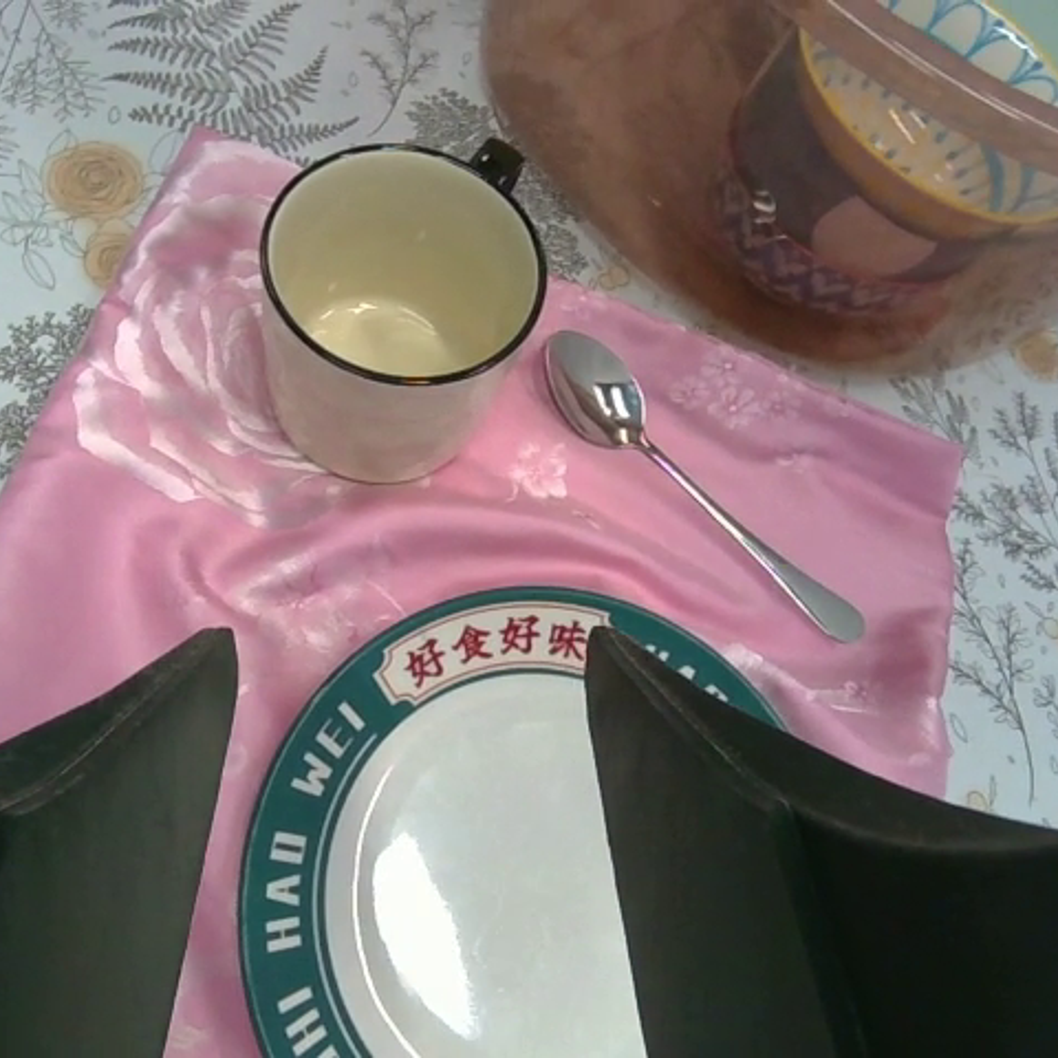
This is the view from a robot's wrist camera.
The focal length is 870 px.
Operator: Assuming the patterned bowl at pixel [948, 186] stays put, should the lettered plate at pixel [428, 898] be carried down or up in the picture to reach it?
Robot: Up.
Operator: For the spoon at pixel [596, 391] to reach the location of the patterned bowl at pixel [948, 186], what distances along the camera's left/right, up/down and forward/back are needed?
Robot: Right by 4.3 inches, up by 2.4 inches and back by 2.1 inches.
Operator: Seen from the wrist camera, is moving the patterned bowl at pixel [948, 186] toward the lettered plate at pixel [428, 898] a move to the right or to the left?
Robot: Left.
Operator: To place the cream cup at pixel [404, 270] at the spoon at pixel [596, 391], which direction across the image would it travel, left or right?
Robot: Right.
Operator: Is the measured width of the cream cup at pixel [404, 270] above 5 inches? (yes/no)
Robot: No.
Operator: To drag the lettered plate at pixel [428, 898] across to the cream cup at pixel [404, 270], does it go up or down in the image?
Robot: Up.
